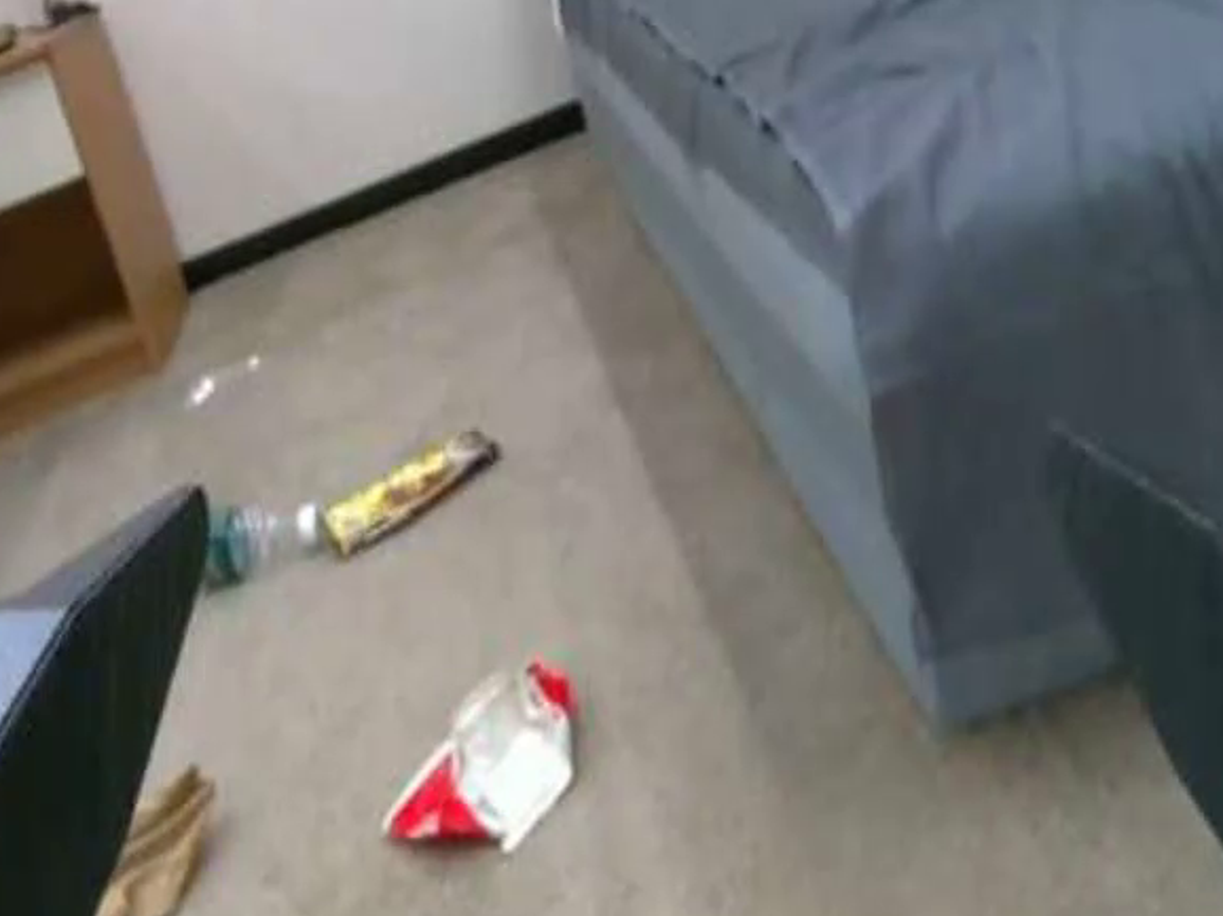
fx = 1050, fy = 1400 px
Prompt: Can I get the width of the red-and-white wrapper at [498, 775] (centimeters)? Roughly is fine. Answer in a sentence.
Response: That'd be about 9 cm.

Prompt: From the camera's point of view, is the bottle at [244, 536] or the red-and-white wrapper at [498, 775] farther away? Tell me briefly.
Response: The bottle, I'd say.

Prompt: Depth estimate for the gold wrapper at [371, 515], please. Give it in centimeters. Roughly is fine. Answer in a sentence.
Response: The gold wrapper at [371, 515] sits about 116 cm away.

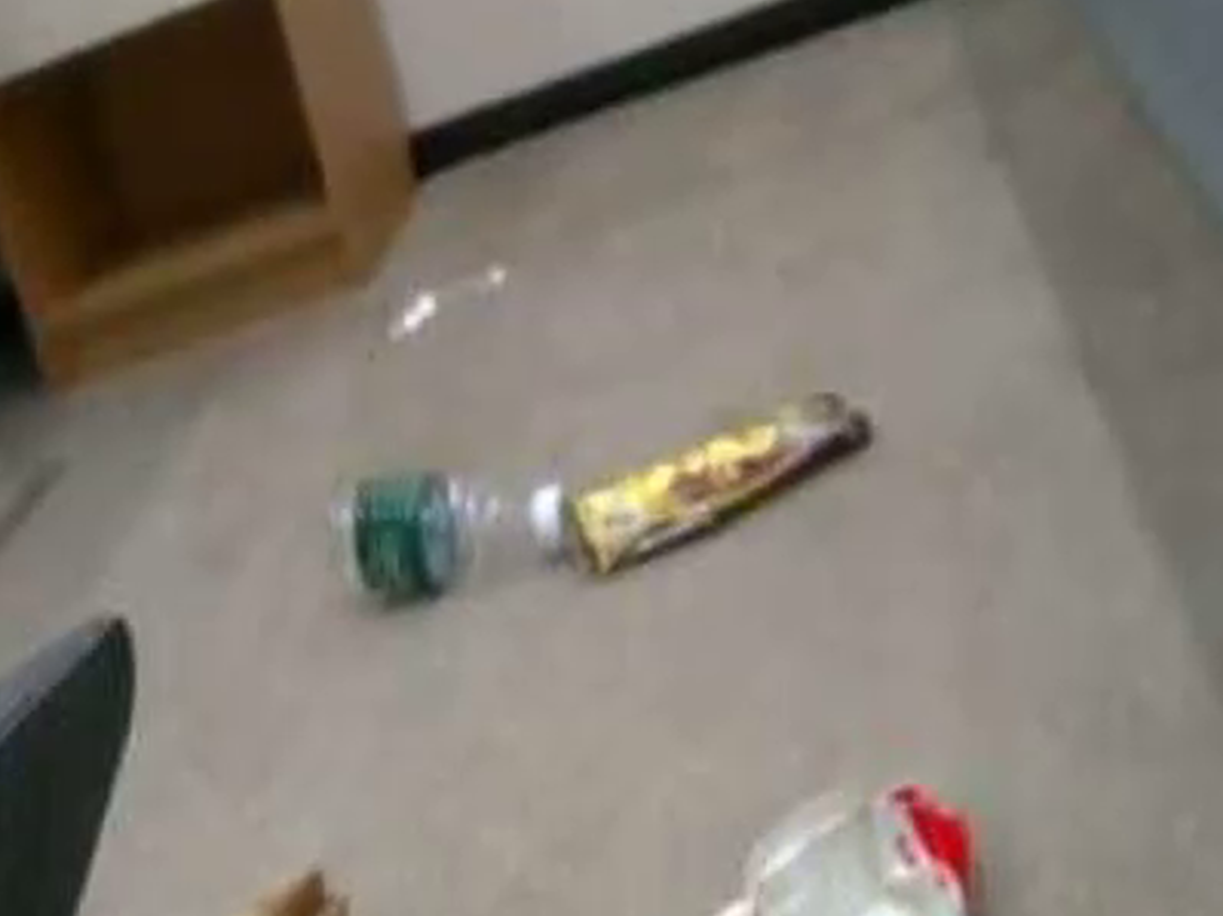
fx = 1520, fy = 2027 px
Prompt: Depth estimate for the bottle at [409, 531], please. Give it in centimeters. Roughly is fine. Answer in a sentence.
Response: The bottle at [409, 531] sits about 104 cm away.

